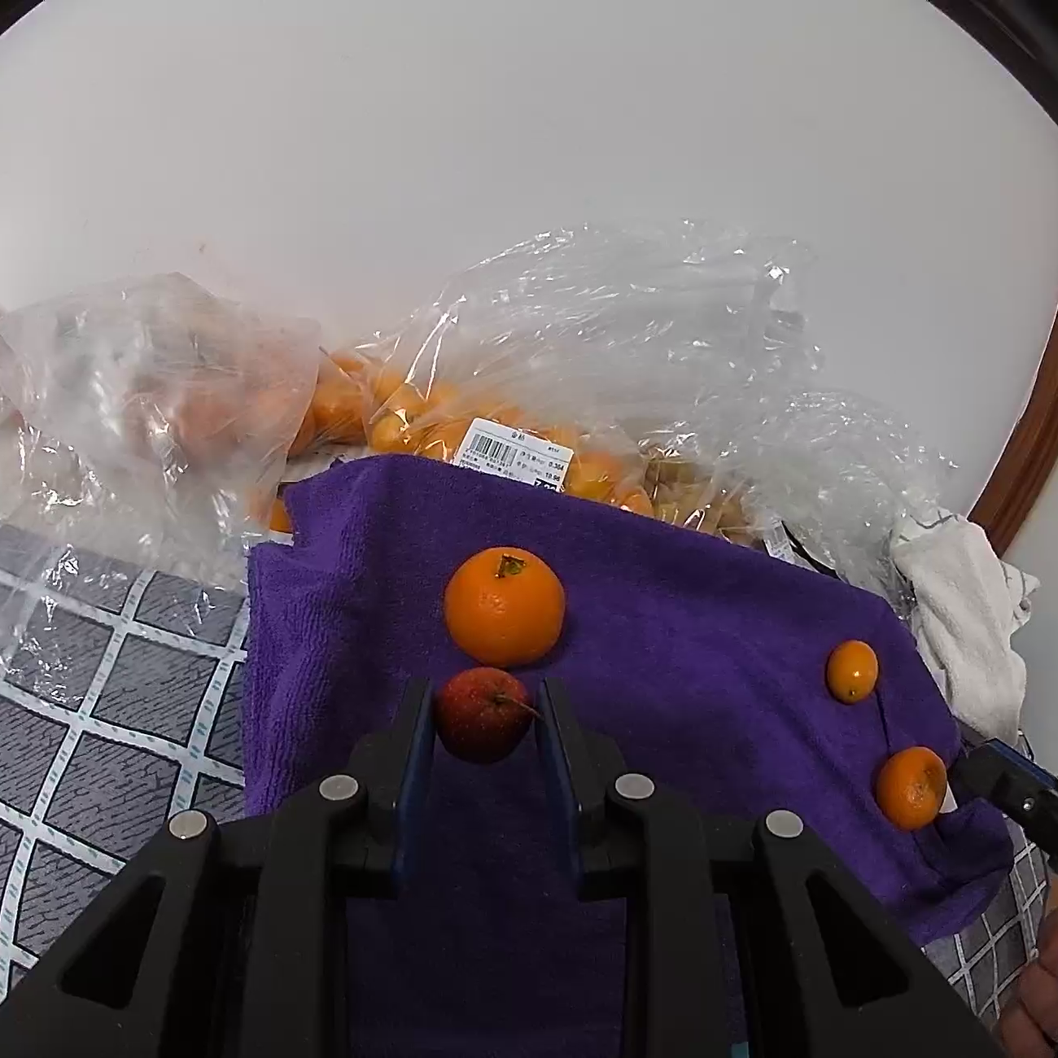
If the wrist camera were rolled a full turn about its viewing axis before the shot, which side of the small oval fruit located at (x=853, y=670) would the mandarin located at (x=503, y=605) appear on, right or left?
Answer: Left
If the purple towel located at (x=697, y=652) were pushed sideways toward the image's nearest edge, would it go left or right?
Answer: Right
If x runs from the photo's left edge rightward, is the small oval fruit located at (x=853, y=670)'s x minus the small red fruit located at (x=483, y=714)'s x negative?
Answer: No
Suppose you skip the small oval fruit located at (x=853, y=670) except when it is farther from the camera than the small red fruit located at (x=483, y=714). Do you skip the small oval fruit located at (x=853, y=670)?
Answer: No
